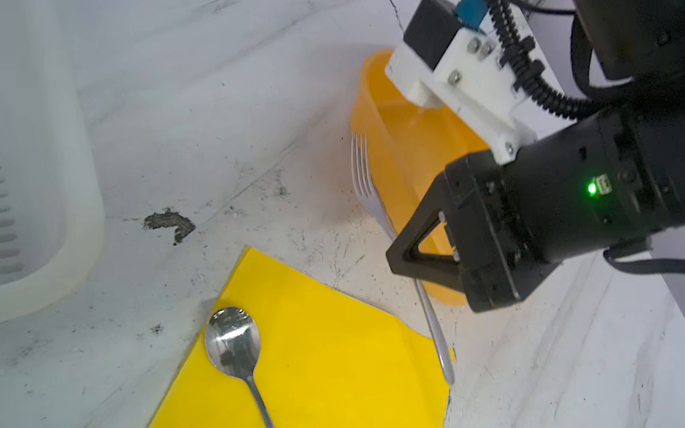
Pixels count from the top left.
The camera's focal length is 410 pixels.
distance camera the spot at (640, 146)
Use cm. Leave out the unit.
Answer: 13.9
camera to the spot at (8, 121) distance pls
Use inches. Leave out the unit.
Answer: 12.5
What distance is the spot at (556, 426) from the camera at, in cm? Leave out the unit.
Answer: 35.7
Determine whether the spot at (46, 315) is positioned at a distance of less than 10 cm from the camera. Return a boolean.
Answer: false
